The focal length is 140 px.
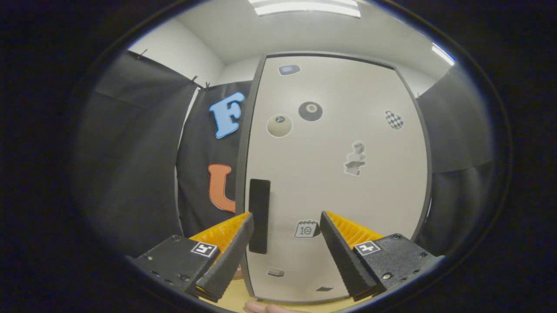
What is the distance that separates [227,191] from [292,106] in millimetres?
785

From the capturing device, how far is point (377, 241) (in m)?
0.066

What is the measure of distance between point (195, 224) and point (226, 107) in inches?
42.85

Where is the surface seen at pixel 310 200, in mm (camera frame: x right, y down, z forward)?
(43, 69, 211)

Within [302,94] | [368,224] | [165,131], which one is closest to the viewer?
[368,224]

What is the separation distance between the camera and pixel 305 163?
8.78 inches

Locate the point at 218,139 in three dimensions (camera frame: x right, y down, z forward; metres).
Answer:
(-0.468, -0.191, 0.955)

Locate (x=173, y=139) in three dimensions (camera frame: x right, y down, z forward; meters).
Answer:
(-0.850, -0.200, 0.860)

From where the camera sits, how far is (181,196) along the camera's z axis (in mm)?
868

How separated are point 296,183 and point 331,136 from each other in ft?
0.348

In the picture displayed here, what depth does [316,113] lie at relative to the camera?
0.776 ft

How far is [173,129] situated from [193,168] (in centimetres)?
41.2

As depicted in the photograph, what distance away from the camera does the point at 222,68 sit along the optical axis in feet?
5.456

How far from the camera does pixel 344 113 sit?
22.9 cm

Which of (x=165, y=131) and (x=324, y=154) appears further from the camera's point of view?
(x=165, y=131)

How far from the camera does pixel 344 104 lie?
0.233m

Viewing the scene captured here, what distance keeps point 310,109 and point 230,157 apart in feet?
2.598

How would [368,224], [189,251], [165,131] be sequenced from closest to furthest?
[189,251] → [368,224] → [165,131]

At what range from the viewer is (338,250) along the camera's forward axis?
8.4cm

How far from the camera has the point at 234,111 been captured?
1001 mm

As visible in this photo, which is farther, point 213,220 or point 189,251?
point 213,220

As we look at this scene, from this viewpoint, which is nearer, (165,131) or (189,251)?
(189,251)

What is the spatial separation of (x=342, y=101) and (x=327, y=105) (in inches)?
1.39
